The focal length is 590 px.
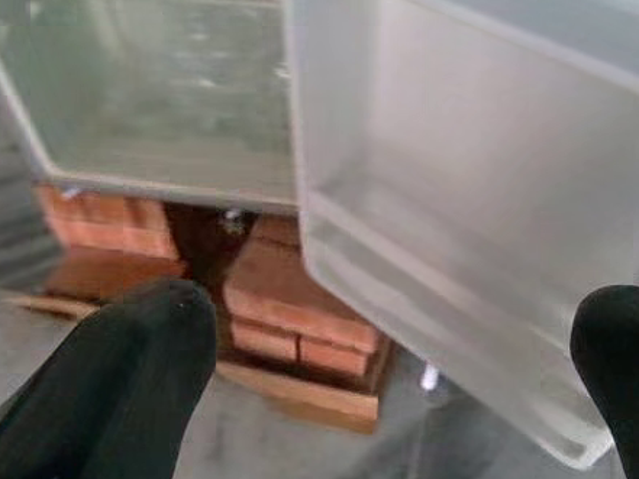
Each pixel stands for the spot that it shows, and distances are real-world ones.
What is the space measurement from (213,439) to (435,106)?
0.563m

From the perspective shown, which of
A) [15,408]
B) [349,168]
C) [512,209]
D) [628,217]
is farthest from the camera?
[349,168]

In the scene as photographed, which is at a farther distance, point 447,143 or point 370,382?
point 370,382

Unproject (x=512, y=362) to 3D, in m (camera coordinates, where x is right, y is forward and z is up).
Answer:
(0.149, 0.442, -0.096)

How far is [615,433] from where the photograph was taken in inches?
3.43

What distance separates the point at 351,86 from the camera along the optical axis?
1.562ft

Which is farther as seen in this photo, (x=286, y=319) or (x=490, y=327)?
(x=286, y=319)

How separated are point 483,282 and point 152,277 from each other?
56.1 centimetres

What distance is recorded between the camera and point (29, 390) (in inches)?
2.65

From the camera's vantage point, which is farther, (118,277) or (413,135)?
(118,277)

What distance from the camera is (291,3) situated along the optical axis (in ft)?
1.321

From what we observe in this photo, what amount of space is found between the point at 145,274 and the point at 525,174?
2.121 ft

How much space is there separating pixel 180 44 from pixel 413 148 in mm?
365

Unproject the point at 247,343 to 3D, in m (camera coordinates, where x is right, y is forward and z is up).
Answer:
(-0.099, 0.800, -0.142)

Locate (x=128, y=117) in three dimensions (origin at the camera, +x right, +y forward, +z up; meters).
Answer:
(-0.265, 0.843, 0.168)

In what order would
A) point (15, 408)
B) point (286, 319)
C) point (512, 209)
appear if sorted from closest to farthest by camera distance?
point (15, 408) → point (512, 209) → point (286, 319)

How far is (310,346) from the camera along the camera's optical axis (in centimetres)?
76.1

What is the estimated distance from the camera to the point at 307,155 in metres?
0.506

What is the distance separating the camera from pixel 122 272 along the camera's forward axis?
916mm

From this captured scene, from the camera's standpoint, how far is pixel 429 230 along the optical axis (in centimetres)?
54.2

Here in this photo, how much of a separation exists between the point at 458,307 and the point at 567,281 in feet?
0.296

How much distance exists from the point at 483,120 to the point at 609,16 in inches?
5.35

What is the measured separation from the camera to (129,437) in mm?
68
